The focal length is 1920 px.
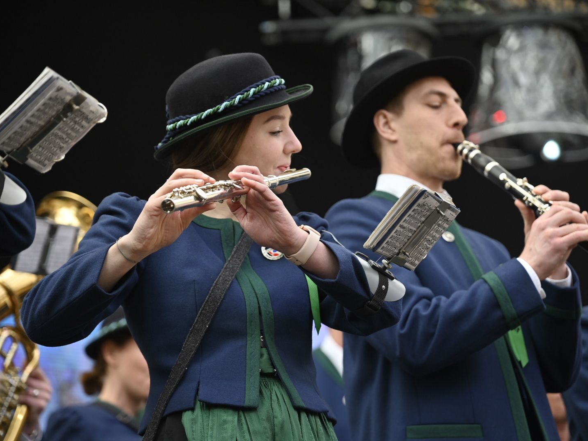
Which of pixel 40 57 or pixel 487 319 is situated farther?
pixel 40 57

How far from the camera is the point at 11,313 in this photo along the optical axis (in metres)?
7.45

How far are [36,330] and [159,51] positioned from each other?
7.07m

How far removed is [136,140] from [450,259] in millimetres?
4855

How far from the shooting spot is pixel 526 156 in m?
12.2

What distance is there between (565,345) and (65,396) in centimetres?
444

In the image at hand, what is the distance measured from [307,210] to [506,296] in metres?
6.77

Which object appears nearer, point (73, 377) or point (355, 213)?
point (355, 213)

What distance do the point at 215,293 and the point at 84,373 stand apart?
544cm

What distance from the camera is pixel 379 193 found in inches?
285

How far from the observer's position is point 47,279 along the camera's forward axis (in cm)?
461

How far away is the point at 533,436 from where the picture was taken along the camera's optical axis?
6.28 m

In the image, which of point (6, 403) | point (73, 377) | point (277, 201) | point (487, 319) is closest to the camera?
point (277, 201)

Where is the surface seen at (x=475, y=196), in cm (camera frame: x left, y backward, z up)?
(-124, -1311, 16)

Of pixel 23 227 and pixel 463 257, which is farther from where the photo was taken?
pixel 463 257

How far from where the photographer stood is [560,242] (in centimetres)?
626

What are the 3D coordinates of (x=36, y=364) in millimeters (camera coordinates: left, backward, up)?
(1055, -7849, -589)

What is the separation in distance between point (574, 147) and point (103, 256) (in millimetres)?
7746

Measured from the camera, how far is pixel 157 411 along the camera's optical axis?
450 cm

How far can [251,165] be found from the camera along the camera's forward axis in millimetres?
5109

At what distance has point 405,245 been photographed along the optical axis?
191 inches

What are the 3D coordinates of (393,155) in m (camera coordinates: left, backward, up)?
(-0.39, -7.46, 0.25)

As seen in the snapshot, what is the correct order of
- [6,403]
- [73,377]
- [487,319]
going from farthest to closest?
[73,377] → [6,403] → [487,319]
